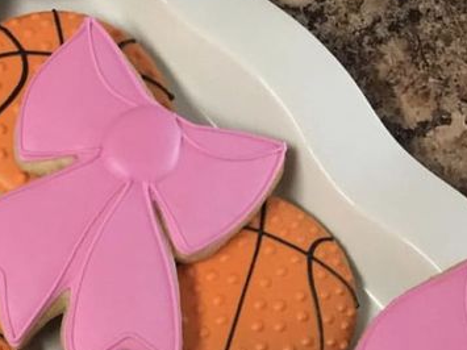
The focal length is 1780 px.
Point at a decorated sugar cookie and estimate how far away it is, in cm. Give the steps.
Pixel: (107, 212)
Endpoints: (17, 344), (157, 104)
Apparent size = sqrt((157 - 17)**2 + (344 - 104)**2) = 278 px
Physical size ~ 8.1 cm
Distance = focal length * physical size / apparent size = 1780 * 8.1 / 278 = 51.9 cm
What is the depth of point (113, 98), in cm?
52.5
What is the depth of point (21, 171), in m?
0.532
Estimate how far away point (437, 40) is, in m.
0.588
